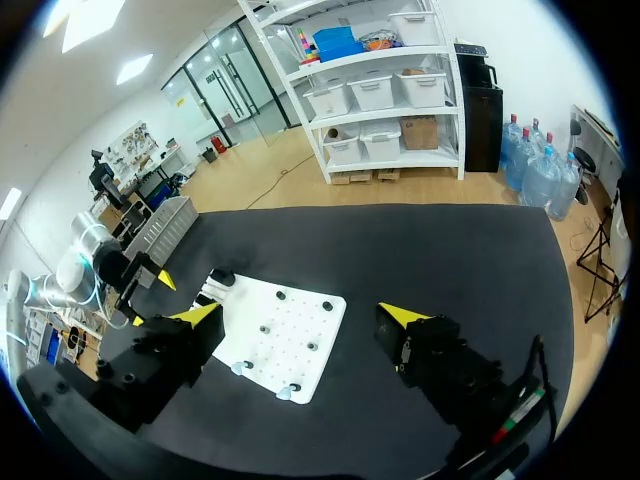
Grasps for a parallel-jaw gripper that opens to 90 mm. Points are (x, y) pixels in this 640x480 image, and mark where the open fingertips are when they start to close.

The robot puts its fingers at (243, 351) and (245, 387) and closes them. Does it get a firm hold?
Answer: Yes

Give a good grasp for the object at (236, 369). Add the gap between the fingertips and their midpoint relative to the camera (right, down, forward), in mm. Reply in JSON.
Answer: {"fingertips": [[234, 382], [261, 355]], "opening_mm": 63, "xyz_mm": [-84, 192, 246]}

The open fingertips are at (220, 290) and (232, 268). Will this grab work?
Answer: Yes

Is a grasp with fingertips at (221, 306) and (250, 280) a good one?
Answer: No

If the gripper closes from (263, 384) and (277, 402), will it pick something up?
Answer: No

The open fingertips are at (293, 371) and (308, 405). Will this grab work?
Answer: No

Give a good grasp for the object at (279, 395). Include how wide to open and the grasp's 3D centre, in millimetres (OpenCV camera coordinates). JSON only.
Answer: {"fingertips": [[280, 384], [303, 397]], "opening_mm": 37, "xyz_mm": [-20, 196, 210]}

